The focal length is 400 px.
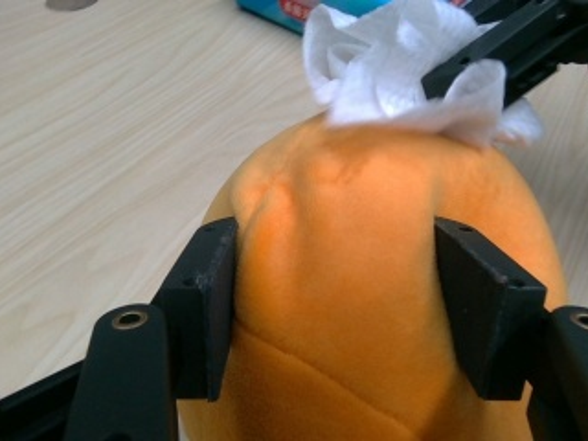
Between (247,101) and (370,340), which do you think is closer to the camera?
(370,340)

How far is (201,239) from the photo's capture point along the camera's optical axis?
0.282 feet

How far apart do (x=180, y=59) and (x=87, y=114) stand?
8.8 centimetres

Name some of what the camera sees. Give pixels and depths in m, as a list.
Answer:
- orange toy (368, 304): 0.082 m

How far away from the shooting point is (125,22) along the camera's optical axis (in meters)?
0.356

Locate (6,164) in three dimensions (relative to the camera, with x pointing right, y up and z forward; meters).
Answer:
(-0.177, 0.035, 0.243)

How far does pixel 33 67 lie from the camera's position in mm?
311

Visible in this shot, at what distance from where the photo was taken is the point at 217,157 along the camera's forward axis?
0.248m

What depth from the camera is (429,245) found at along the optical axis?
3.48 inches

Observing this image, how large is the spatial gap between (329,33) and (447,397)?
4.26 inches

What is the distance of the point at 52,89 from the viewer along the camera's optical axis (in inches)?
11.51

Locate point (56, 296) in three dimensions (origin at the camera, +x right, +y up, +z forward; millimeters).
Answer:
(-113, -36, 188)

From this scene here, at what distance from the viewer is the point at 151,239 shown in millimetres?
209

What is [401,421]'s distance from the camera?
77mm

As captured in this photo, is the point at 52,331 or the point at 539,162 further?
the point at 539,162

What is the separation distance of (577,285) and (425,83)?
0.140 m

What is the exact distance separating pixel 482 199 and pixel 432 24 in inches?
2.30
